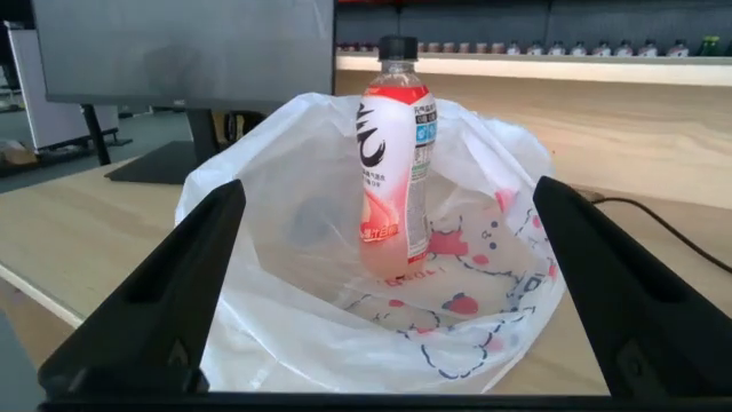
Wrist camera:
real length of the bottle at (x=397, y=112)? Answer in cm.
20.0 cm
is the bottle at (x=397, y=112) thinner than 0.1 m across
yes
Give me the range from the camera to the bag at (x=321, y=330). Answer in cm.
25.3 cm
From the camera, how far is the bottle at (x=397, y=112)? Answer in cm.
28.2 cm
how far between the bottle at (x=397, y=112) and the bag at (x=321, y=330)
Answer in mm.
164 mm
